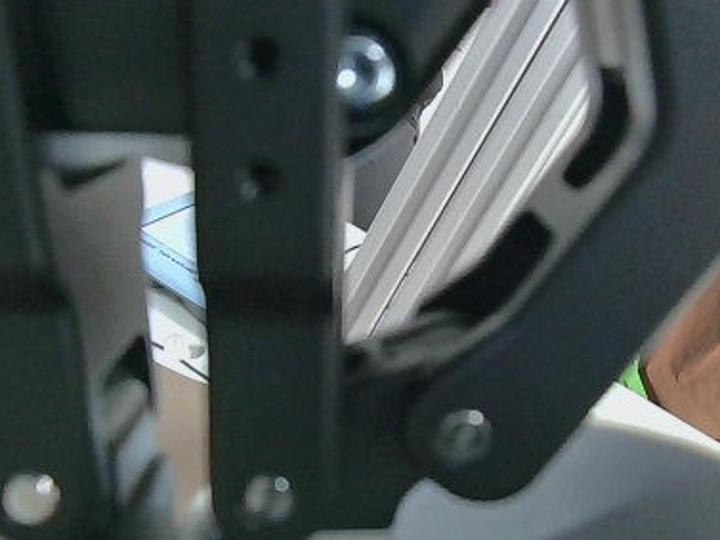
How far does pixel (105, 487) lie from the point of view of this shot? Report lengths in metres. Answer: I'd estimate 0.092 metres.
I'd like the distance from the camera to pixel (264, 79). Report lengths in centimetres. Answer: It's roughly 7.7 centimetres from the lens.
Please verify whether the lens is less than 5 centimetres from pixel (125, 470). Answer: no
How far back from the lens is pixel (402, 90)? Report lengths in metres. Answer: I'd estimate 0.081 metres.
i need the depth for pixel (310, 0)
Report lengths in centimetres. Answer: The depth is 7.5 centimetres.
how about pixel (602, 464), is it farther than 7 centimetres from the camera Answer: yes
